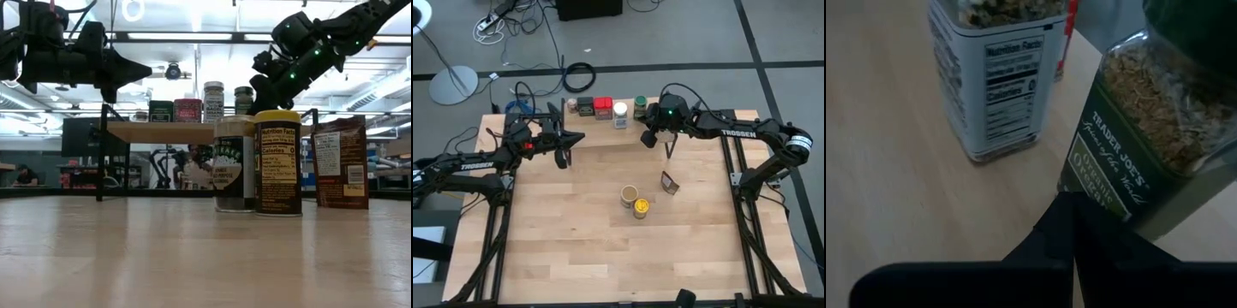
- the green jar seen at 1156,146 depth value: 6.7 cm
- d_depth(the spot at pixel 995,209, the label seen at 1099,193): 3.4 cm
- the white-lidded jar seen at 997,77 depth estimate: 10.2 cm
